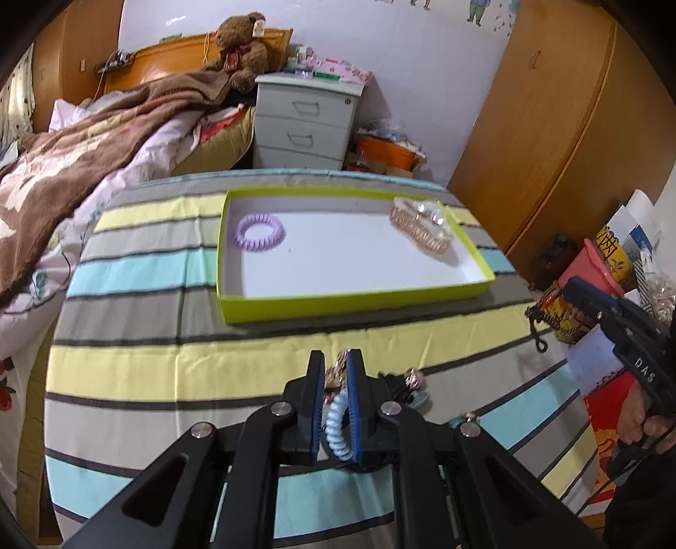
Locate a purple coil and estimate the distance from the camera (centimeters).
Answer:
(260, 232), 26.3 centimeters

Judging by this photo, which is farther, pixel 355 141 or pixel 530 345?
pixel 355 141

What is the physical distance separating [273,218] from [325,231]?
59mm

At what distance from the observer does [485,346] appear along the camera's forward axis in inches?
9.17

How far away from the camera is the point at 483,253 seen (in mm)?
338

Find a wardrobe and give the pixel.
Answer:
(549, 127)

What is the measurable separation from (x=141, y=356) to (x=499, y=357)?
0.33 m

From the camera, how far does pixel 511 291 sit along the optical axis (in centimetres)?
29.9

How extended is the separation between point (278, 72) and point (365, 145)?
1.885 feet

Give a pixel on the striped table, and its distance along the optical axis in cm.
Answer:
(169, 359), 16.4 cm

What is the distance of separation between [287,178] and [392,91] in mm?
1165

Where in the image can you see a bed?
[64,169]

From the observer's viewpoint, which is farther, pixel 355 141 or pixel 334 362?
pixel 355 141

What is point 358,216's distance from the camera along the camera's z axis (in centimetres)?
31.6

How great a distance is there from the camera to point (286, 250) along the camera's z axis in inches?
9.98

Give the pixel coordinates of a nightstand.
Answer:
(304, 123)

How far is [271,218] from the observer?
0.895 feet

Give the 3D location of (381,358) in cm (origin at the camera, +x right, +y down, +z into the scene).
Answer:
(3.8, 5.5, 20.5)

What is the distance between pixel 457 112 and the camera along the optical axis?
103.7cm

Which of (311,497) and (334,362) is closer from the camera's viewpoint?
(311,497)

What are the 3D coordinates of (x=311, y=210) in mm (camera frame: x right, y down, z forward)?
(-27, -96, 300)

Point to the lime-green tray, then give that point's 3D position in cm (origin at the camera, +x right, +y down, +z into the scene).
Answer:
(355,302), at (1.7, 1.0, 20.8)

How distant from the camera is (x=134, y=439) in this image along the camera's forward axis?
11.9 cm
